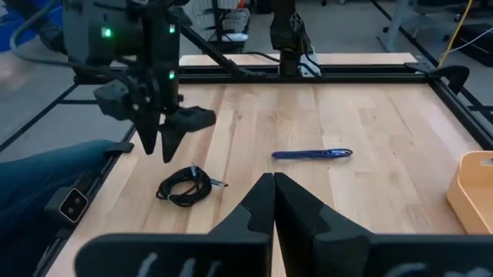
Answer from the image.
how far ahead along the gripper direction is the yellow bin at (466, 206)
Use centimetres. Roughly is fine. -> Around 20 centimetres to go.
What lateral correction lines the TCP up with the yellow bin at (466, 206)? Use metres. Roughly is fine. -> 0.30 metres right or so.
